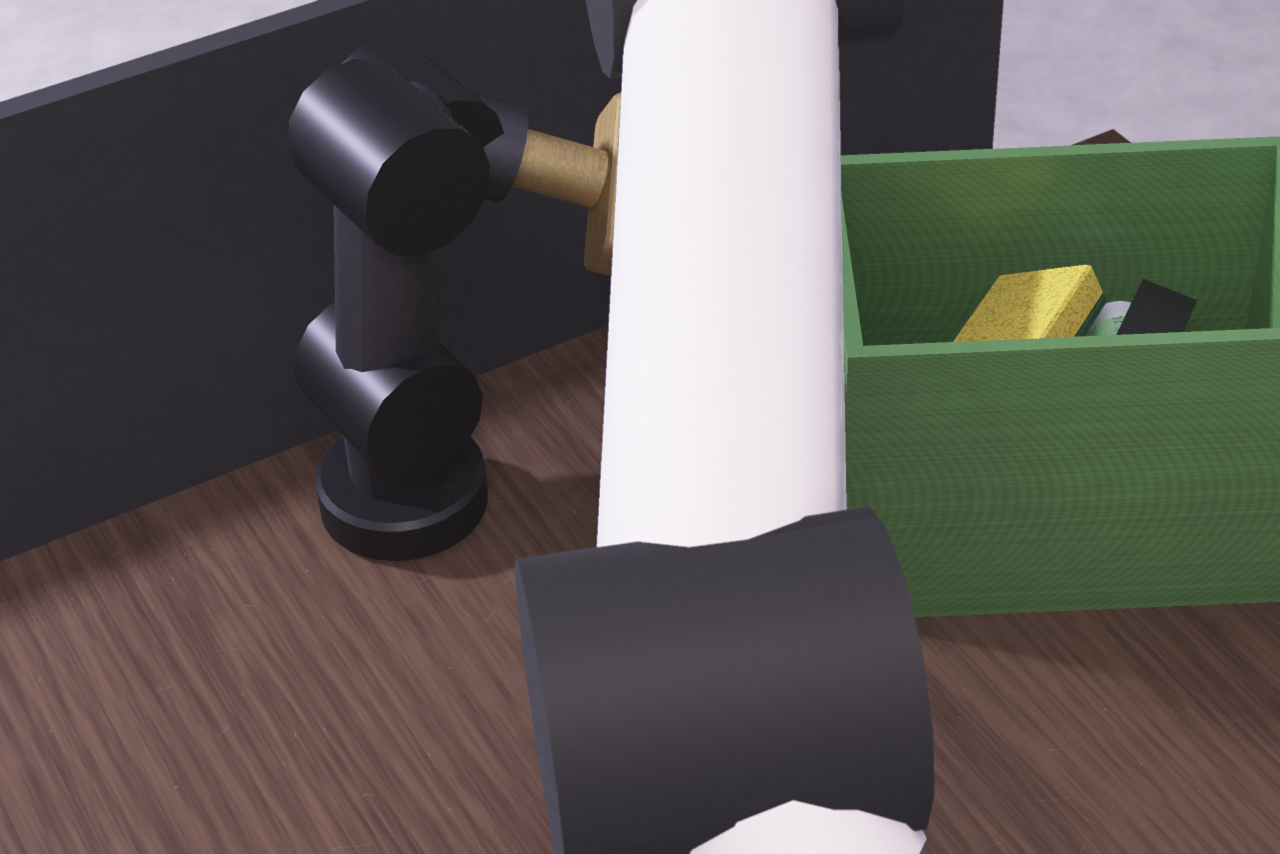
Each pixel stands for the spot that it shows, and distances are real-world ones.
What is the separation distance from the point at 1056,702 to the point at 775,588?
77.6 cm

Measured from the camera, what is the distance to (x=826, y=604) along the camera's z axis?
73.0cm

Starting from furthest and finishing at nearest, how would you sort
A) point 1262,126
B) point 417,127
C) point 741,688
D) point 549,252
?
point 1262,126 > point 549,252 > point 417,127 > point 741,688

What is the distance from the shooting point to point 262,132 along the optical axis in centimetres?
171.0

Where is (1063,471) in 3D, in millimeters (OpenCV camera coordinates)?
(256, 27, 1445)

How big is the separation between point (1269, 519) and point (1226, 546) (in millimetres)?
32

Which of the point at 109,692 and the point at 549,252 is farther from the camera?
the point at 549,252

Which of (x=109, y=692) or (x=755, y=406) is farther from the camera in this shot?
(x=109, y=692)

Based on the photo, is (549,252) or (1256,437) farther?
(549,252)

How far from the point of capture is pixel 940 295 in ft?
5.237

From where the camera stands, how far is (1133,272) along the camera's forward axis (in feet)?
5.206

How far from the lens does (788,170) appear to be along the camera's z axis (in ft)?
2.773

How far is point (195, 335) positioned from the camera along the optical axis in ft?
5.859

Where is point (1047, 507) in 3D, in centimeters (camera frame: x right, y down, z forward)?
(25.0, 4.9, 146.5)

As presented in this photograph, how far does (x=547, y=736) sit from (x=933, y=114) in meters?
1.404

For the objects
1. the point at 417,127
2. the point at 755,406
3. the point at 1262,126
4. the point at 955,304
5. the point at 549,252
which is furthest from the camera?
the point at 1262,126

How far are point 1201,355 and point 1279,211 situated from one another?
0.185 metres

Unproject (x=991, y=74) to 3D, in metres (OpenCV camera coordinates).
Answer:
(0.303, -0.304, 2.060)

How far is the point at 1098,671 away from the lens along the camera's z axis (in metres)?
1.487

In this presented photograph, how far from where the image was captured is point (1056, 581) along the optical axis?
1.509 metres

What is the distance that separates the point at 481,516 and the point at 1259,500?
50.6cm

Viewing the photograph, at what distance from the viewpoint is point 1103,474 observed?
144.8 cm

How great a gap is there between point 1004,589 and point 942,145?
667 millimetres
